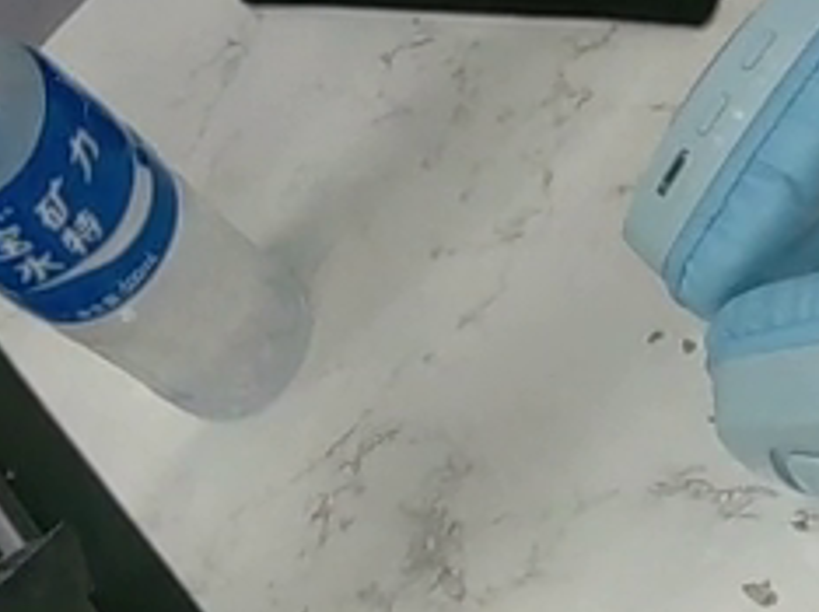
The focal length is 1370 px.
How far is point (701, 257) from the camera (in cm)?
38.2
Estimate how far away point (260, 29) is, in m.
0.578
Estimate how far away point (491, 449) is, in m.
0.467
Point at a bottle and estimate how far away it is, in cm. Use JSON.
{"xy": [47, 197], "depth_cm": 38.3}
